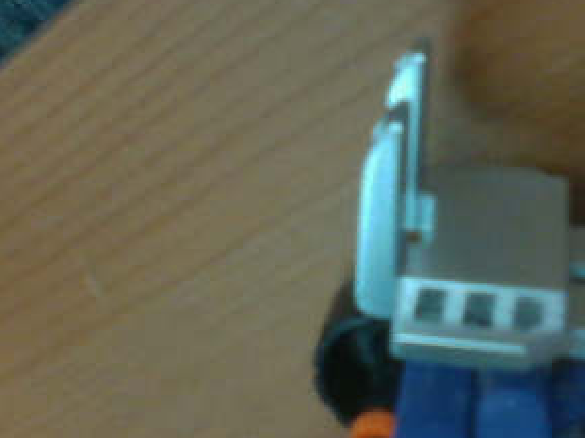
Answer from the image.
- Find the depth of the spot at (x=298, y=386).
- About 180 mm.
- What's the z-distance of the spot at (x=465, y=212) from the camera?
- About 139 mm.
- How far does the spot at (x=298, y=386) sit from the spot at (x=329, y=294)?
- About 17 mm.
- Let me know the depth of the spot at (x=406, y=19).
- About 150 mm.
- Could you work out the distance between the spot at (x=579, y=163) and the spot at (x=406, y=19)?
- About 28 mm.
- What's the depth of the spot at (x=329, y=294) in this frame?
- About 171 mm.
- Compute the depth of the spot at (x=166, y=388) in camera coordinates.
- About 185 mm.
